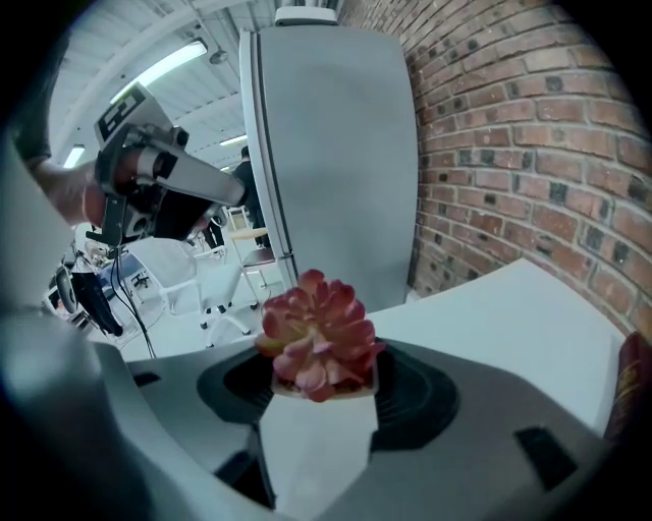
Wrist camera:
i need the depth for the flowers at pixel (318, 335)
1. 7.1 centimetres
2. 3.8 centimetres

1. 7.1 centimetres

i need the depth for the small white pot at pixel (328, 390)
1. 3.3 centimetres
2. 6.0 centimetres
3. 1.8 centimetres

2. 6.0 centimetres

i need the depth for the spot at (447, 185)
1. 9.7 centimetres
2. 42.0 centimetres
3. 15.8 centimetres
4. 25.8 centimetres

2. 42.0 centimetres

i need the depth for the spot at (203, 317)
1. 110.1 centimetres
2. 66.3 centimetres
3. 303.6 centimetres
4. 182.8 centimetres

1. 110.1 centimetres

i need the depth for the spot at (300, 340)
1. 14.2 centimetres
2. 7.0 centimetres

2. 7.0 centimetres

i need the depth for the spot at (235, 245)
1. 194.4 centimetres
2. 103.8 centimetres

2. 103.8 centimetres

